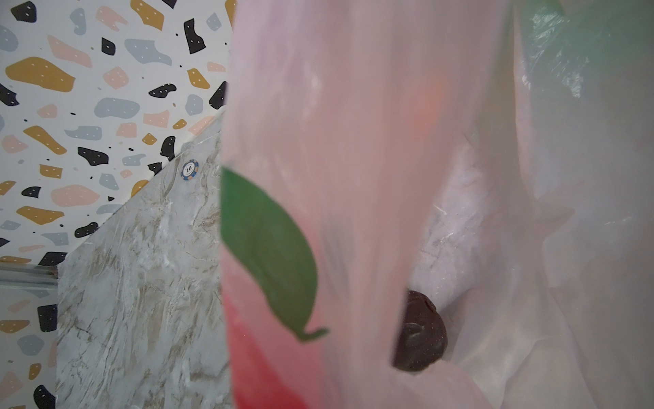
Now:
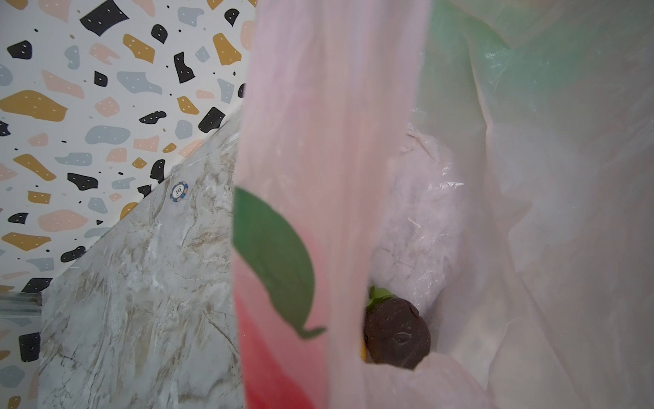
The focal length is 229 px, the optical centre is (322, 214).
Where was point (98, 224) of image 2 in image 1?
[110, 201]
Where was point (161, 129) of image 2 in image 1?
[171, 104]
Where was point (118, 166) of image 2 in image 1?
[128, 142]
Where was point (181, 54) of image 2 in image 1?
[191, 21]
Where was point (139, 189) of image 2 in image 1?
[150, 166]
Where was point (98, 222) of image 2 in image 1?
[110, 198]
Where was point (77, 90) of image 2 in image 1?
[85, 59]
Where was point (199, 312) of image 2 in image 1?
[210, 292]
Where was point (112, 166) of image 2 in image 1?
[122, 141]
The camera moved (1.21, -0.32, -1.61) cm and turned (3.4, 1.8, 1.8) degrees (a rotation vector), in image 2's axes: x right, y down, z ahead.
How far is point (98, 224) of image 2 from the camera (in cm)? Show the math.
Match in image 1: (110, 201)
Lens distortion: small
With the camera's turn undone = (110, 201) rotated by (-3.4, -1.8, -1.8) degrees = (96, 221)
Parallax in y = 221 − 224 = -3 px, too small to triangulate
Depth by eye ≈ 48.1 cm
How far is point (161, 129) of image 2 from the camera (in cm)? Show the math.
Match in image 1: (171, 104)
Lens distortion: small
With the camera's turn undone = (171, 104) rotated by (-3.4, -1.8, -1.8) degrees = (161, 123)
Parallax in y = 123 − 129 = -6 px, too small to triangulate
Depth by eye ≈ 44.4 cm
